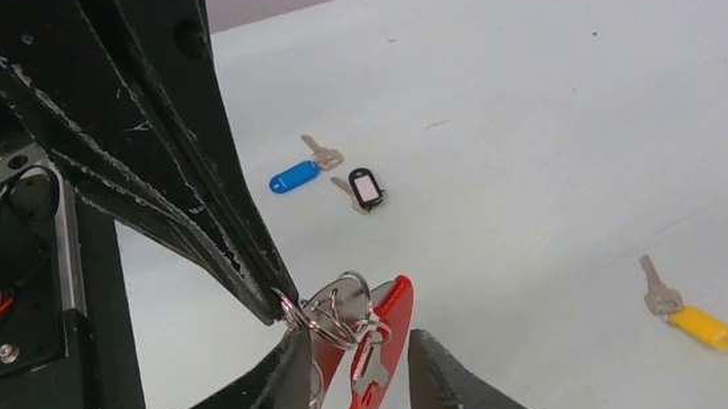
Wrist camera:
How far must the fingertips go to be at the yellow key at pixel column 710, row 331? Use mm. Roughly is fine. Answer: About 322mm.
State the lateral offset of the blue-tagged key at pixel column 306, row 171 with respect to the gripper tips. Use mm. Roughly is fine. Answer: It's 50mm left.
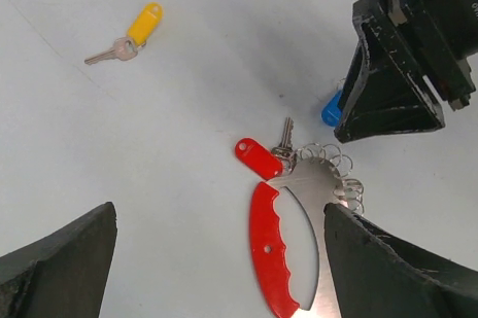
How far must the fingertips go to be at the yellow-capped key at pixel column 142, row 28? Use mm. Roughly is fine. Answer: About 305mm.
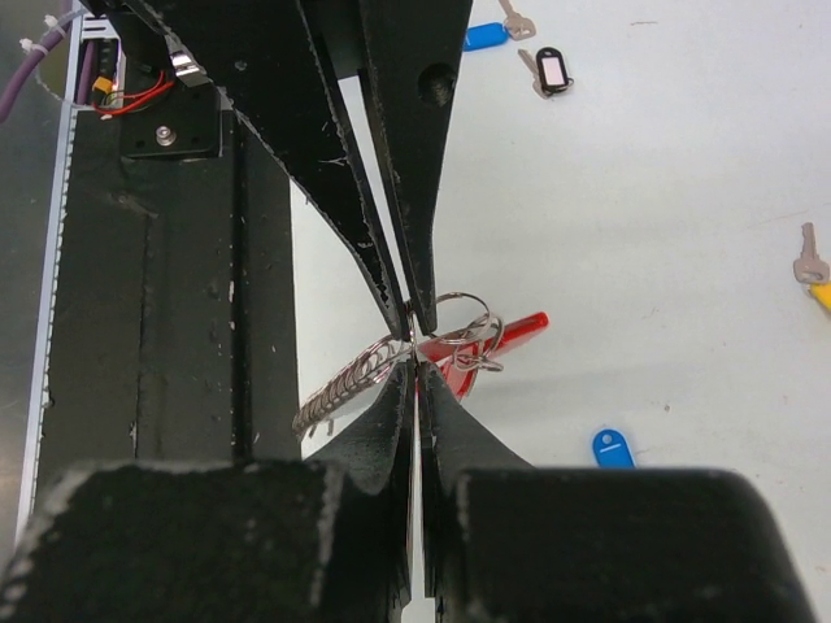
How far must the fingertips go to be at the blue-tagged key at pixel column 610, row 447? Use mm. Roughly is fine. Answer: About 228mm.
